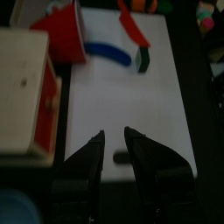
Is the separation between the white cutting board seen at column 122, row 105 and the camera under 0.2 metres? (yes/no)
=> No.
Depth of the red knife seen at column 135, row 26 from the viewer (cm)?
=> 38
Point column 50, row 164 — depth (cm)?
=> 23
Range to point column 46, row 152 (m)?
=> 0.23
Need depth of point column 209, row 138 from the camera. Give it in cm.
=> 27
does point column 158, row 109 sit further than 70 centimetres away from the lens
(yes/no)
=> No.
